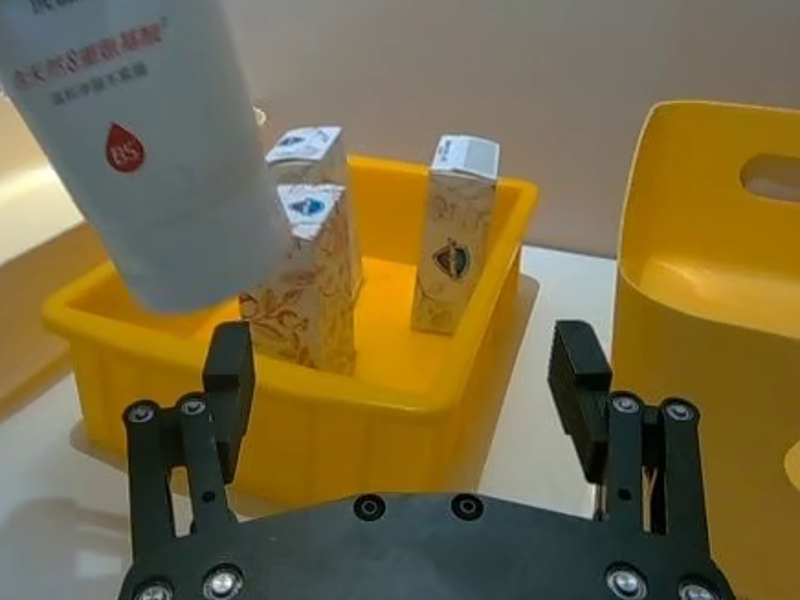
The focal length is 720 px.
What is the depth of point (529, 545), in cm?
11.3
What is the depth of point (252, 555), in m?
0.114
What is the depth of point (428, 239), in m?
0.390
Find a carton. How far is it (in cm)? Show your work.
Pixel: (463, 171)
Edges: (443, 333), (468, 137)
Span in the image = √((468 - 443)² + (333 - 137)²) = 198 px
Actual span ≈ 11.2 cm
Depth = focal length × actual span / span in the image = 720 × 11.2 / 198 = 40.7 cm
